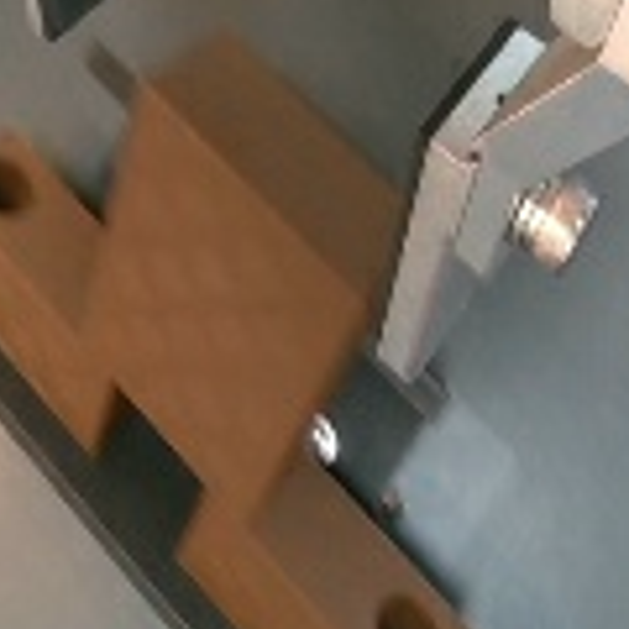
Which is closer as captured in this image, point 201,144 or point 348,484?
point 201,144

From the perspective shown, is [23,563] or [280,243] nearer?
[280,243]

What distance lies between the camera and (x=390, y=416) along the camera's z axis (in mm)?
251

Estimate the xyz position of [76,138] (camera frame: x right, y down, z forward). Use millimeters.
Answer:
(-82, -45, 273)

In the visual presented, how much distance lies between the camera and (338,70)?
0.859 ft

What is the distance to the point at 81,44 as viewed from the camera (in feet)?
0.897

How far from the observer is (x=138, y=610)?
266mm

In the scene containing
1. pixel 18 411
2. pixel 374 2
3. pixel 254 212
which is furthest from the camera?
pixel 374 2

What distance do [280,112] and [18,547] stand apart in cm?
16.0

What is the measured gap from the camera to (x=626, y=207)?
251 millimetres

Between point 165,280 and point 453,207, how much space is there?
9.7 centimetres

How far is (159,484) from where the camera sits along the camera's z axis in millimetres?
245

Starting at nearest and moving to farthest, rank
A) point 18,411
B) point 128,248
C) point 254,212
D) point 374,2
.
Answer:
point 254,212 → point 128,248 → point 18,411 → point 374,2

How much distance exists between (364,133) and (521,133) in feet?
0.529

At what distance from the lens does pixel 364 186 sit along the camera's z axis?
0.184 m

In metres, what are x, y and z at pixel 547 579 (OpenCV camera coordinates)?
(0.067, 0.058, 0.251)

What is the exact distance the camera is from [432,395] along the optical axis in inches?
8.19

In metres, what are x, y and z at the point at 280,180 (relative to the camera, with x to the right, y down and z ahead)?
(-0.008, -0.021, 0.173)

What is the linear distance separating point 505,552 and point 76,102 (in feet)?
0.577

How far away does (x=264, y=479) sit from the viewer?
201 mm

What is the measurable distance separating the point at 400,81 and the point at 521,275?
57mm

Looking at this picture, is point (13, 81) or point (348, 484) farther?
point (13, 81)

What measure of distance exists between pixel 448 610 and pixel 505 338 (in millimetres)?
64
